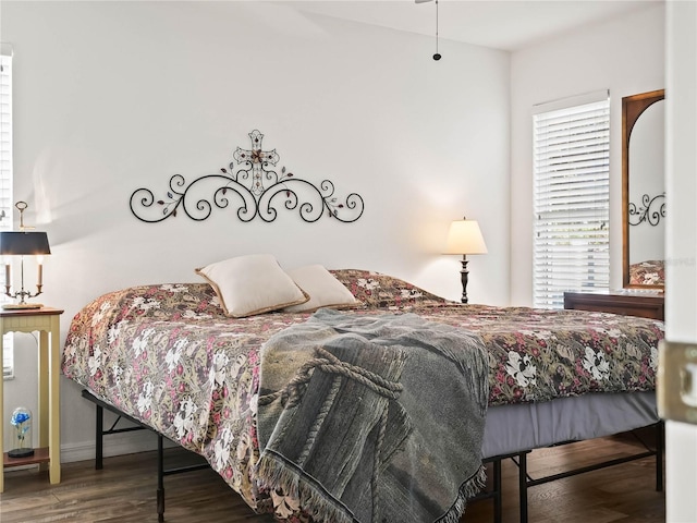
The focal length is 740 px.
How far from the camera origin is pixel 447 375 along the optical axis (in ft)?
7.56

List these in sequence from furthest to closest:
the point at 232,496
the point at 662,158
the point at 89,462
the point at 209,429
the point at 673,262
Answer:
the point at 662,158
the point at 89,462
the point at 232,496
the point at 209,429
the point at 673,262

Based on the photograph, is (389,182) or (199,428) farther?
(389,182)

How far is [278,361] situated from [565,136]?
12.4 feet

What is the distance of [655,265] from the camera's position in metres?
4.64

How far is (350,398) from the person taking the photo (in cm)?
208

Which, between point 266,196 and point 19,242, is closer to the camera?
point 19,242

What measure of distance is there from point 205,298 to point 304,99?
1543 mm

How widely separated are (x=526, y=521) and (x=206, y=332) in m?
1.37

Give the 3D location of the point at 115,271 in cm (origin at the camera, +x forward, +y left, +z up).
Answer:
(402, 127, -6)

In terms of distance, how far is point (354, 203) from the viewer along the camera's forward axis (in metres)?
4.86

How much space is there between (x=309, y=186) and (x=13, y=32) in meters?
1.86

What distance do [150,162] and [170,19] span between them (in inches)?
33.1

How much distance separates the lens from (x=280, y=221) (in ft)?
14.9

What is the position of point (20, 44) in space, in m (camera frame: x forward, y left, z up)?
(3.78, 1.69, 1.12)

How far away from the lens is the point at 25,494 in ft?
10.7

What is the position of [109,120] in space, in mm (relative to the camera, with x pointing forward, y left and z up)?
(4023, 1307, 771)

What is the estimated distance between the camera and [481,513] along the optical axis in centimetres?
294

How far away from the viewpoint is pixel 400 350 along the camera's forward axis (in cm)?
226

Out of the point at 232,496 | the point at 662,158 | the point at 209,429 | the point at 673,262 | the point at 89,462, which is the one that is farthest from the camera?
the point at 662,158

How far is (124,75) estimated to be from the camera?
160 inches

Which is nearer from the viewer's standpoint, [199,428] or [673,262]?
[673,262]

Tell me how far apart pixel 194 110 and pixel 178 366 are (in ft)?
6.66
